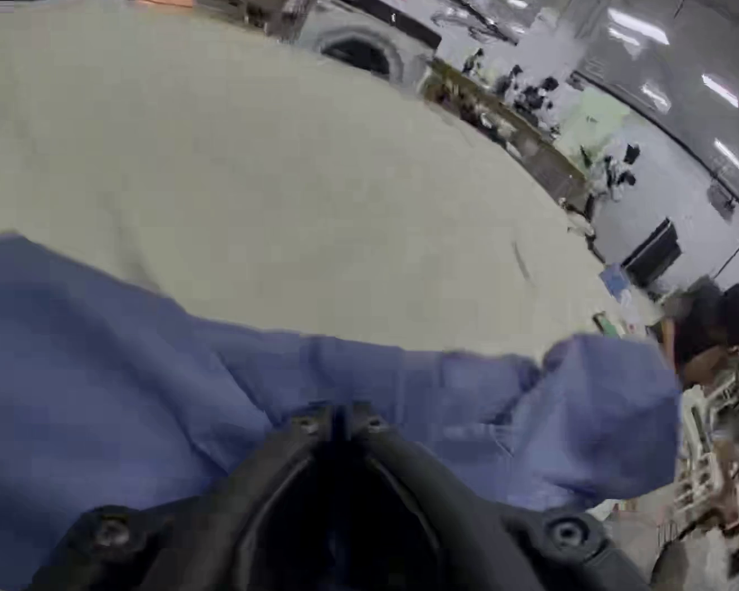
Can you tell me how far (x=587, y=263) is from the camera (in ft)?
1.88

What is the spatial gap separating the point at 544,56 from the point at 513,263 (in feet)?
23.15

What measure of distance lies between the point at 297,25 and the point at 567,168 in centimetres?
182.7

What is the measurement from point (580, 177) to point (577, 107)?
137.74 inches

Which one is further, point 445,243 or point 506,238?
point 506,238

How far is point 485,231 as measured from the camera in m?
0.33

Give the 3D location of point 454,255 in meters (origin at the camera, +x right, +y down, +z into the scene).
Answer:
(0.070, -0.032, 0.254)

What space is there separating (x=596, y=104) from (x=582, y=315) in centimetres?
550.0

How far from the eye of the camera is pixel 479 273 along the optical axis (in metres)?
0.26

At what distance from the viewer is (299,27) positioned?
36.83 inches

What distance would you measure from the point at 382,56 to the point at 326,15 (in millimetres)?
311

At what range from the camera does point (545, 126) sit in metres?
3.65

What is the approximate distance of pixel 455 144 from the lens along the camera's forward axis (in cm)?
56.2

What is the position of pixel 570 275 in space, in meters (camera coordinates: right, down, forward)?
(0.312, -0.023, 0.433)

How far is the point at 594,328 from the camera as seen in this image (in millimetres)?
365

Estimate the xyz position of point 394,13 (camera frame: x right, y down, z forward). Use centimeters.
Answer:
(13.7, -112.8, 94.1)

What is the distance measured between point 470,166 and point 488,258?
0.28 meters

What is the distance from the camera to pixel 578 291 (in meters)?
0.41

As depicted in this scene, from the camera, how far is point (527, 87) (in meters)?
3.42
